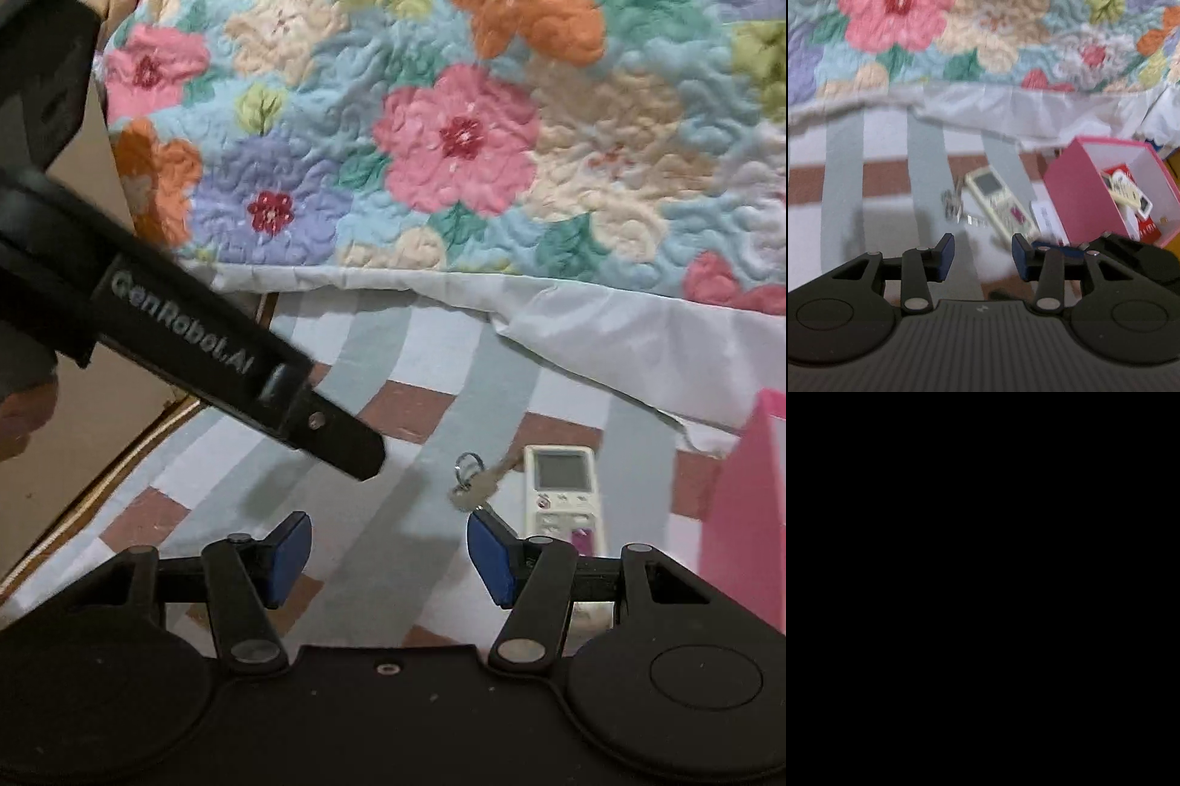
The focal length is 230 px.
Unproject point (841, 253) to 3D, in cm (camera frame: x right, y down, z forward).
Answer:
(-17.5, 7.3, 23.4)

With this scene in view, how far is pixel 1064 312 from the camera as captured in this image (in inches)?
2.30

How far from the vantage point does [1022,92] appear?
33.9cm

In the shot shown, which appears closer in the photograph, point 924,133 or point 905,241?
point 905,241

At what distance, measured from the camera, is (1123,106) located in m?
0.401

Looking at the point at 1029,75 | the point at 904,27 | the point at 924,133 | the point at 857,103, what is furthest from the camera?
the point at 924,133

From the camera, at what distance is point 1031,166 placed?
400 millimetres

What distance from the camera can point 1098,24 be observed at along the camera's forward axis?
0.219 metres

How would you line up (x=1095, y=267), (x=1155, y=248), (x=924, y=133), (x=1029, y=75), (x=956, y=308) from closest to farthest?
1. (x=956, y=308)
2. (x=1095, y=267)
3. (x=1155, y=248)
4. (x=1029, y=75)
5. (x=924, y=133)

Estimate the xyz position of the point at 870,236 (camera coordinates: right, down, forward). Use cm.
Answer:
(-14.4, 5.2, 25.7)

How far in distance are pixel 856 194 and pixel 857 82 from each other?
0.504ft

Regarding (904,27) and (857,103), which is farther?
(857,103)

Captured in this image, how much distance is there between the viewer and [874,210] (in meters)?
0.276

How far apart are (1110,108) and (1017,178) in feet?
0.884

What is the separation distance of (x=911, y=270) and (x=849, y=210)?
0.237m

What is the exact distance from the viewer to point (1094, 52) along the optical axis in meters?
0.266

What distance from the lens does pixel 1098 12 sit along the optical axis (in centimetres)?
20.0

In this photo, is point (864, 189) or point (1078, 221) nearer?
point (864, 189)

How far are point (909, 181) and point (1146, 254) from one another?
11.86 inches

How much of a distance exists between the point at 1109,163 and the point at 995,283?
34.6 cm

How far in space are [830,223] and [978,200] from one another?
21.0 cm

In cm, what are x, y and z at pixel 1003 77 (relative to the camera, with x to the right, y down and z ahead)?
(3.2, -18.3, 31.4)

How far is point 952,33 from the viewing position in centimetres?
25.2
